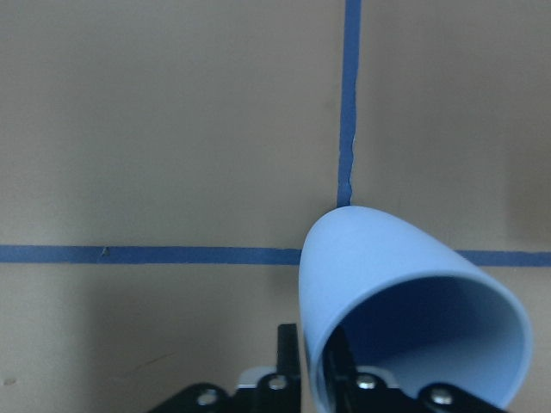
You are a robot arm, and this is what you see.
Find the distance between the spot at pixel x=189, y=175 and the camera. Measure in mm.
233 mm

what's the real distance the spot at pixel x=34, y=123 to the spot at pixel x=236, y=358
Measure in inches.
7.0 in

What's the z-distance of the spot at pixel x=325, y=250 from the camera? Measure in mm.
182 mm

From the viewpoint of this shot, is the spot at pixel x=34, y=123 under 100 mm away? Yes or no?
No

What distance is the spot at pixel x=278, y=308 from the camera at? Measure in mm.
240 mm

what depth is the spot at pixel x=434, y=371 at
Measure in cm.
16.7 cm

